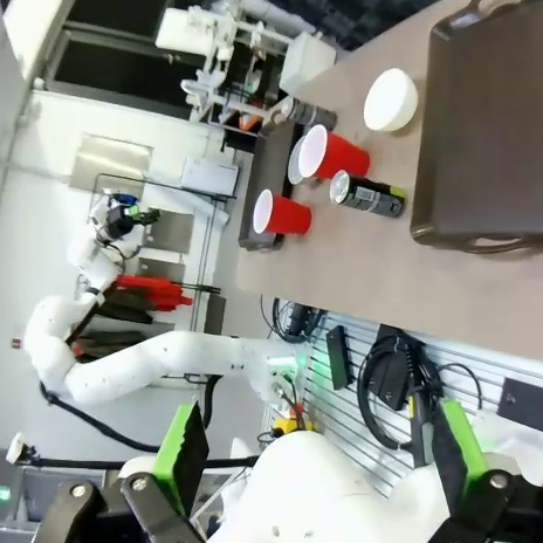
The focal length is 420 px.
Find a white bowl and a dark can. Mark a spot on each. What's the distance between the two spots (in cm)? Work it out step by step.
White bowl: at (392, 98), depth ≈ 64.0 cm
Dark can: at (361, 193), depth ≈ 61.6 cm
Gap across the image ≈ 18.1 cm
Depth gap = 64.0 - 61.6 = 2.4 cm
Straight-line distance = sqrt(gap across the image^2 + depth gap^2) = sqrt(18.1^2 + 2.4^2) = 18.3 cm
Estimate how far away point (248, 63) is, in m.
3.01
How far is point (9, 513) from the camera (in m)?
3.26
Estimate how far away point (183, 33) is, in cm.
256.8
